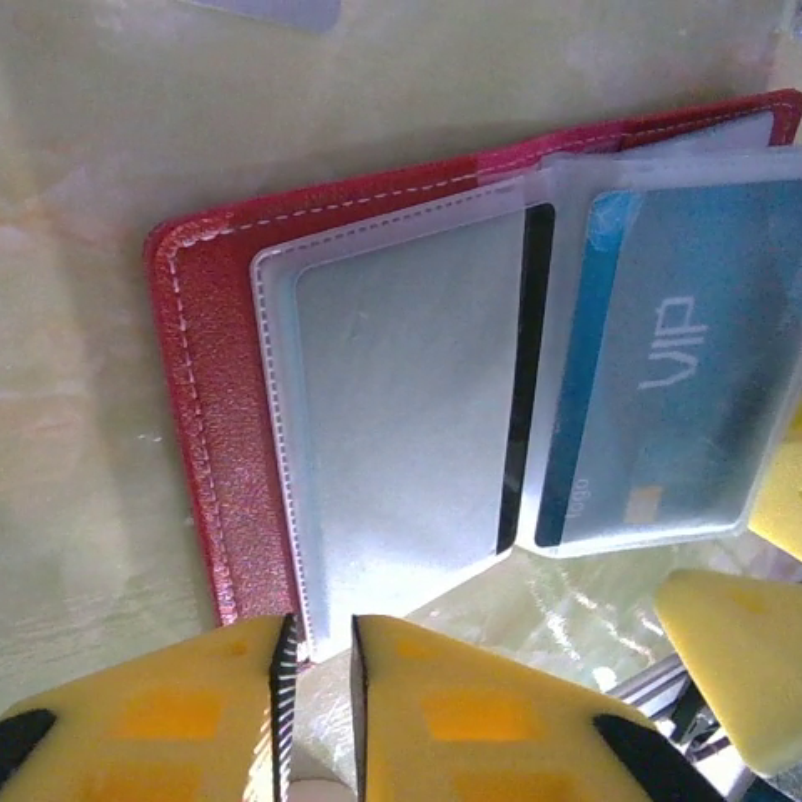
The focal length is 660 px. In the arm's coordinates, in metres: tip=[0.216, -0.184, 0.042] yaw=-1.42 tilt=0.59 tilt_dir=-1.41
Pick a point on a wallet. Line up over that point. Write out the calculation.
Wallet: pixel (365, 477)
Spot straight below the gripper: (240, 511)
Offset right in the picture ~ 0.023 m
Offset up in the picture ~ 0.001 m
Picture right, in the arm's axes = (cos(yaw), sin(yaw)) = (cos(-1.42), sin(-1.42)) = (0.150, -0.989)
Picture up, in the arm's axes = (-sin(yaw), cos(yaw)) = (0.989, 0.150)
Move = offset right * picture right + offset up * picture up = 0.023 * (0.150, -0.989) + 0.001 * (0.989, 0.150) = (0.004, -0.023) m
Goal = tip + move = (0.216, -0.184) + (0.004, -0.023) = (0.220, -0.207) m
Distance to move = sqrt(0.004**2 + (-0.023)**2) = 0.023 m
Lined up before the move (within 0.02 m)? 0.023 >= 0.02, so no
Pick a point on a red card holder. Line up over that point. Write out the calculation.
Red card holder: pixel (197, 254)
Spot straight below the gripper: (240, 511)
Offset right in the picture ~ -0.003 m
Offset up in the picture ~ 0.046 m
Picture right, in the arm's axes = (cos(yaw), sin(yaw)) = (cos(-1.42), sin(-1.42)) = (0.150, -0.989)
Picture up, in the arm's axes = (-sin(yaw), cos(yaw)) = (0.989, 0.150)
Move = offset right * picture right + offset up * picture up = -0.003 * (0.150, -0.989) + 0.046 * (0.989, 0.150) = (0.045, 0.010) m
Goal = tip + move = (0.216, -0.184) + (0.045, 0.010) = (0.261, -0.174) m
Distance to move = sqrt(0.045**2 + 0.010**2) = 0.046 m
Lined up before the move (within 0.02 m)? 0.046 >= 0.02, so no
